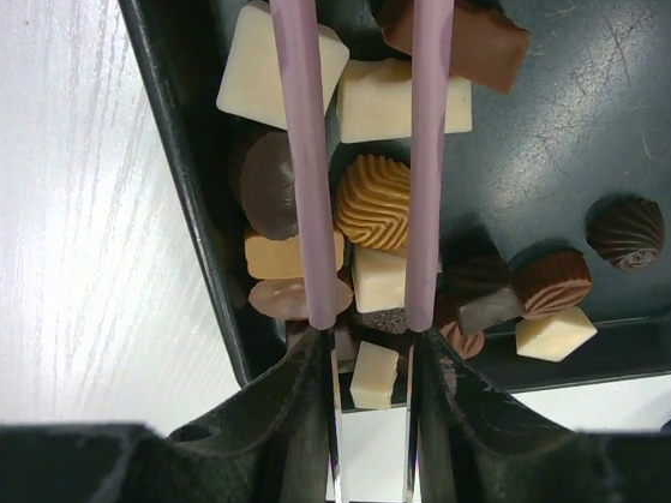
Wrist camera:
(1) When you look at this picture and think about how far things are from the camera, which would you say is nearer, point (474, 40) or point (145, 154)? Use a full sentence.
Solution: Looking at point (474, 40) and point (145, 154), the camera sits closer to point (474, 40).
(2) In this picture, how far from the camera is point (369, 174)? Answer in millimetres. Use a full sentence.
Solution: Judging by eye, point (369, 174) is 161 mm from the camera.
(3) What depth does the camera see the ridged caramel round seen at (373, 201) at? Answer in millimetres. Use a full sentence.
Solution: The range from the camera to the ridged caramel round seen at (373, 201) is 159 mm.
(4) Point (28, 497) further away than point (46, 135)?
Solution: No
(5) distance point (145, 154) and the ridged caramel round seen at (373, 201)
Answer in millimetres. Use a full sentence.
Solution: The ridged caramel round seen at (373, 201) lies at a distance from point (145, 154) of about 71 mm.
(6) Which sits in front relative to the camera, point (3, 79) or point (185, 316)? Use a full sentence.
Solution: Of point (3, 79) and point (185, 316), the shallower in depth is point (3, 79).
